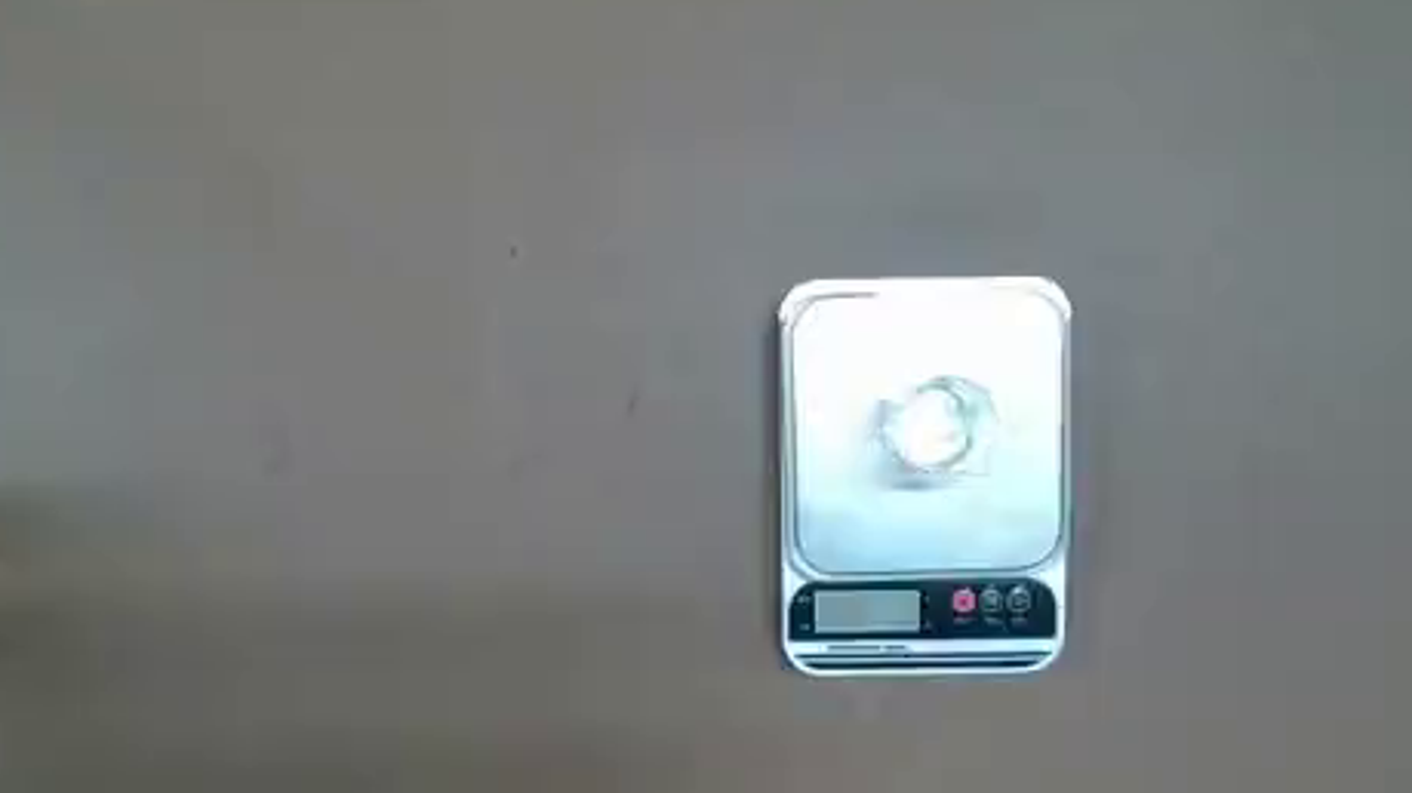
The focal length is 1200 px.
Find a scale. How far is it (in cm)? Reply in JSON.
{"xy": [924, 450], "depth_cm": 59.8}
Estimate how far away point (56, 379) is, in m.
0.63
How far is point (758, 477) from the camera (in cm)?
63.4
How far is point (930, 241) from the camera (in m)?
0.62
